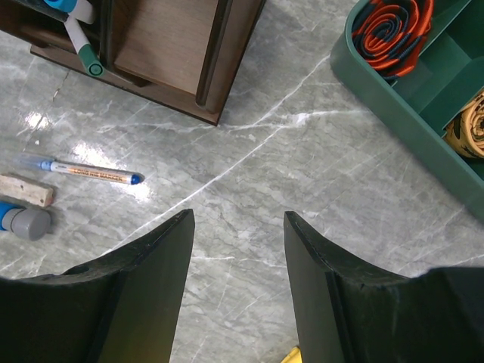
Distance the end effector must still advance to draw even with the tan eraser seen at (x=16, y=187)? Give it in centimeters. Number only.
11
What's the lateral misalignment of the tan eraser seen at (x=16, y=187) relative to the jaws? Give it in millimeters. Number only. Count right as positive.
-240
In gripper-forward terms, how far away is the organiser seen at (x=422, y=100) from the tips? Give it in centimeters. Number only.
18
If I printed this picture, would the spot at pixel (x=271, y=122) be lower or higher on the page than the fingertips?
Higher.
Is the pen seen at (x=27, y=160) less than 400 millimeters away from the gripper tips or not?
Yes.
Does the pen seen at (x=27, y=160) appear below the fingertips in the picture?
No.
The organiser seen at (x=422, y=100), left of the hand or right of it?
right
